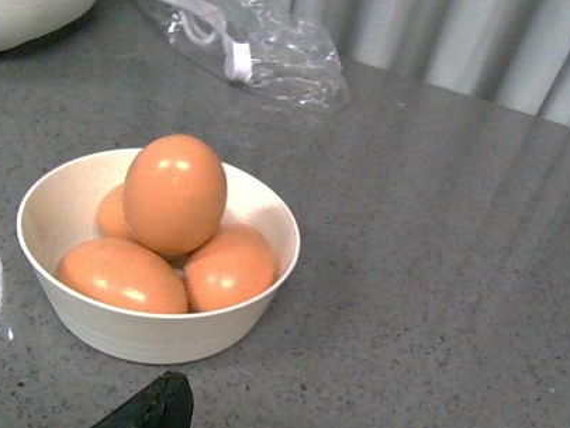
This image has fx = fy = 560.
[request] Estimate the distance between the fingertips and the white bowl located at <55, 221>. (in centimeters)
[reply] 21.4 centimetres
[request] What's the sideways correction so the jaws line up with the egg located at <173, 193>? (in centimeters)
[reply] left by 8.6 centimetres
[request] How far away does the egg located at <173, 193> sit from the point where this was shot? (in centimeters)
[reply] 22.8 centimetres
